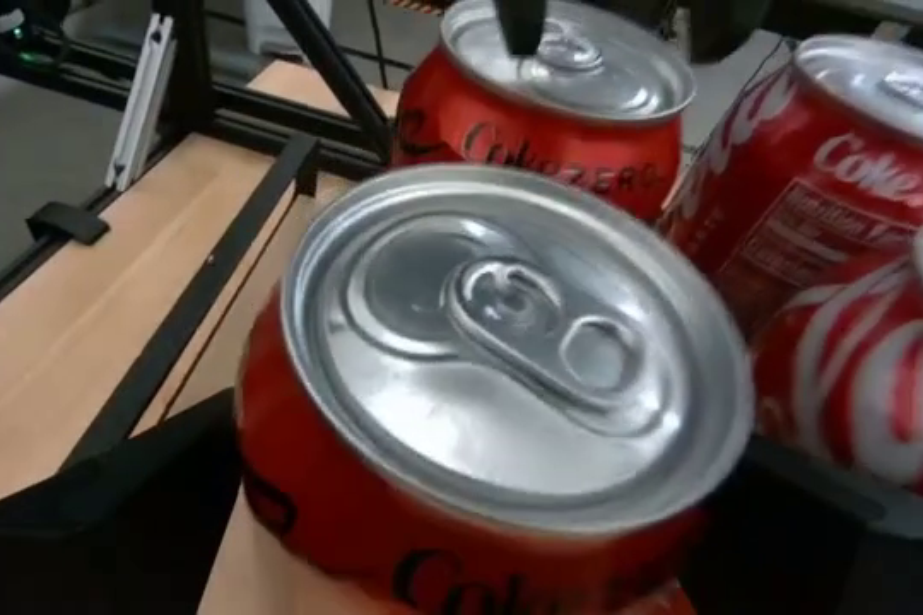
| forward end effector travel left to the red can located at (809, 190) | 26 mm |
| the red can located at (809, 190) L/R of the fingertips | right |
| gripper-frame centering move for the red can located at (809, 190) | right 82 mm, then up 38 mm |
